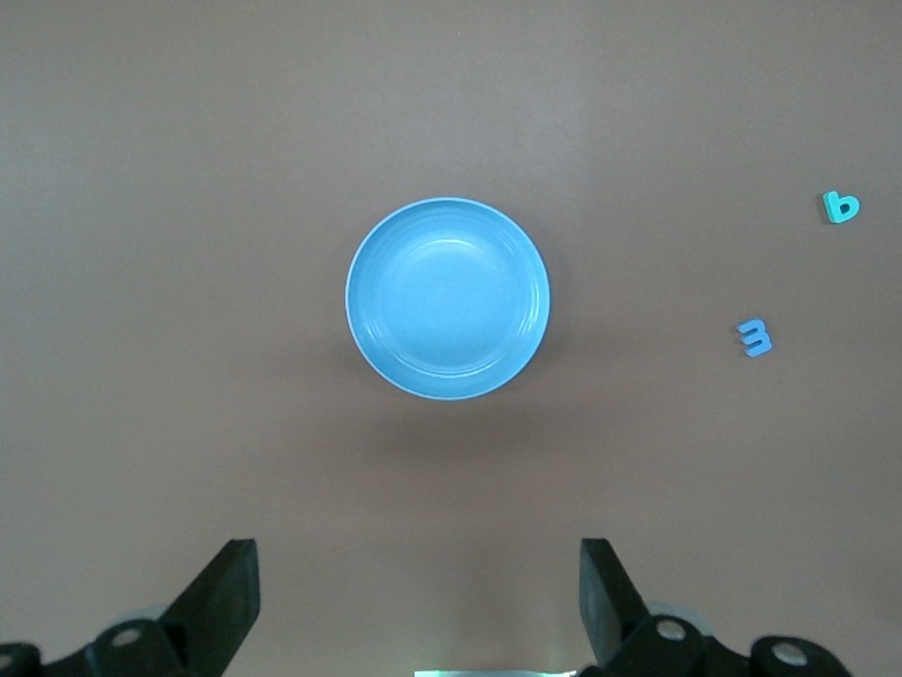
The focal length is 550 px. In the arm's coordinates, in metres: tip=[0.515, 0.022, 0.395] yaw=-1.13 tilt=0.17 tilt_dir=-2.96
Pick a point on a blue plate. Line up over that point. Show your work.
Blue plate: pixel (446, 295)
Where the gripper would land: (462, 306)
Error right in the picture ≈ -0.015 m
Error up in the picture ≈ 0.012 m
Picture right, in the arm's axes = (cos(yaw), sin(yaw)) = (cos(-1.13), sin(-1.13)) = (0.427, -0.904)
Picture up, in the arm's axes = (-sin(yaw), cos(yaw)) = (0.904, 0.427)
Move = error right · picture right + error up · picture up = -0.015 · (0.427, -0.904) + 0.012 · (0.904, 0.427) = (0.004, 0.019) m
New position = tip + move = (0.515, 0.022) + (0.004, 0.019) = (0.519, 0.041) m
Distance to move = √(0.004² + 0.019²) = 0.019 m
Lined up before the move (within 0.02 m)? 0.019 < 0.02, so yes
